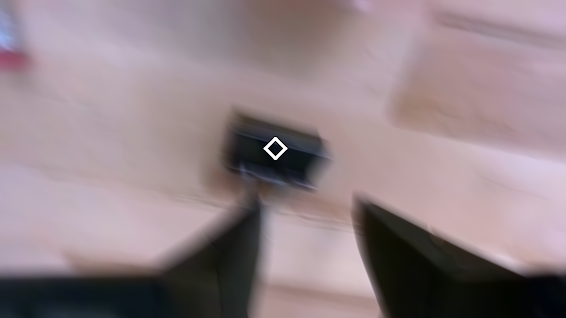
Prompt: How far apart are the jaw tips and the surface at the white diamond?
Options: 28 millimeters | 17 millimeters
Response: 28 millimeters

